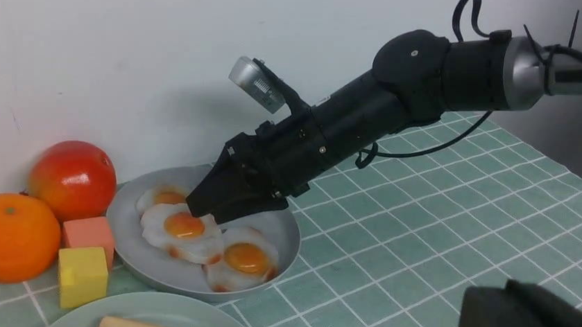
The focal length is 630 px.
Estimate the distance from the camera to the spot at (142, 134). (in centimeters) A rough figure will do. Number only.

64

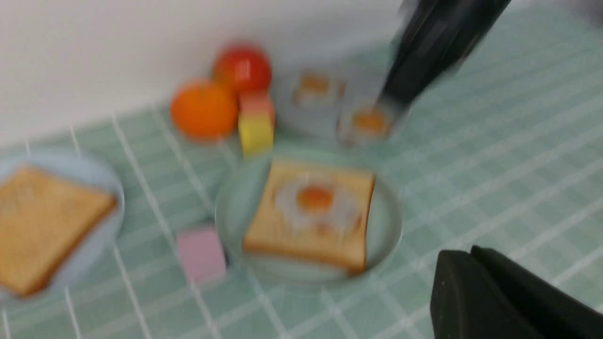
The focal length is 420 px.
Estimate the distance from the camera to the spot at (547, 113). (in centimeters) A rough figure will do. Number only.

64

